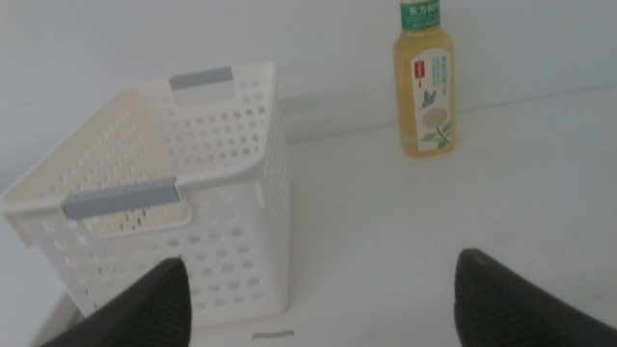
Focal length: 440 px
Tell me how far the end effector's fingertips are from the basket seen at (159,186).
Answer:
around 17.3 cm
